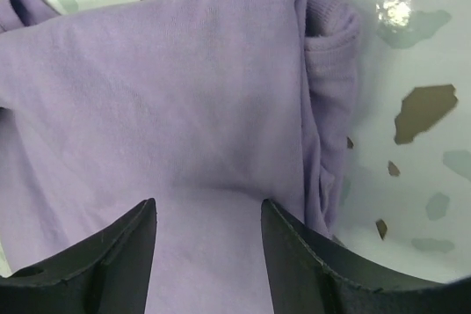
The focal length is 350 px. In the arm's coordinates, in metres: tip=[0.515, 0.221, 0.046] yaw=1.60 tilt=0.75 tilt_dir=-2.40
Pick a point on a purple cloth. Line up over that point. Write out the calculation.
Purple cloth: pixel (205, 100)
Spot straight below the gripper: (218, 199)
Error right in the image ≈ -0.003 m
Error up in the image ≈ 0.045 m
Image right, in the arm's axes = (cos(yaw), sin(yaw)) = (cos(1.60), sin(1.60)) = (-0.029, 1.000)
Image up, in the arm's axes = (-sin(yaw), cos(yaw)) = (-1.000, -0.029)
Move = error right × image right + error up × image up = -0.003 × (-0.029, 1.000) + 0.045 × (-1.000, -0.029) = (-0.045, -0.004) m
Goal = tip + move = (0.515, 0.221) + (-0.045, -0.004) = (0.470, 0.217) m
Distance to move = √((-0.045)² + (-0.004)²) = 0.045 m
Lined up already (within 0.02 m)? 0.045 ≥ 0.02, so no
